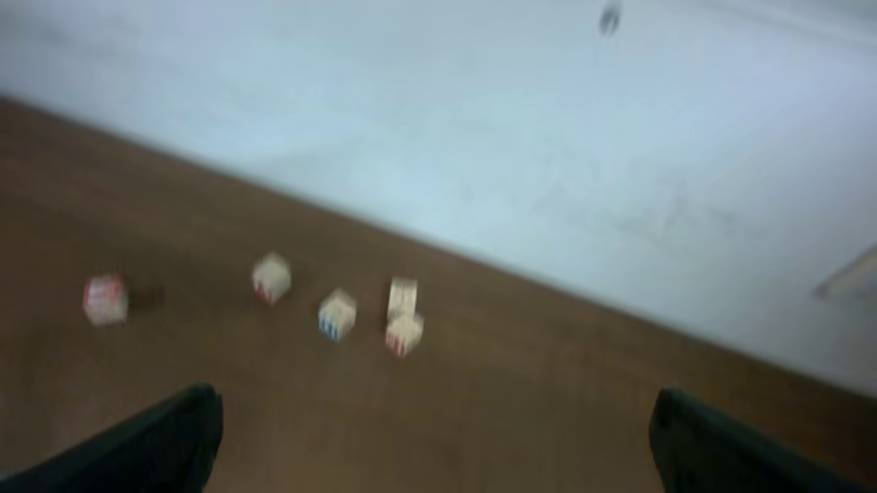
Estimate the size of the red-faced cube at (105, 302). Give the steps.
True size ~ 5.1 cm
Opposite edges: (105, 275), (105, 323)
Apparent size = 323 - 275 = 48 px
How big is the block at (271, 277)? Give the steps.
True size ~ 4.8 cm
Opposite edges: (256, 293), (286, 263)
Apparent size = sqrt((286 - 256)**2 + (293 - 263)**2) = 42 px
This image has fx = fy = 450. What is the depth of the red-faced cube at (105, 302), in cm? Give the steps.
Distance from the camera = focal length * true size / apparent size = 450 * 5.1 / 48 = 47.8 cm
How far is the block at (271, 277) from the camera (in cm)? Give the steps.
Distance from the camera = focal length * true size / apparent size = 450 * 4.8 / 42 = 51.4 cm
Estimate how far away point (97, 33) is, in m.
0.553
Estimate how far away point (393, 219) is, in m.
0.625
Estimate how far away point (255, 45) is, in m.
0.501
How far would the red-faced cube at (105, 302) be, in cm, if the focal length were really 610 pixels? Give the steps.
Distance from the camera = focal length * true size / apparent size = 610 * 5.1 / 48 = 64.8 cm
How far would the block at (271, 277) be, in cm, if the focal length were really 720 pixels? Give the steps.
Distance from the camera = focal length * true size / apparent size = 720 * 4.8 / 42 = 82.3 cm
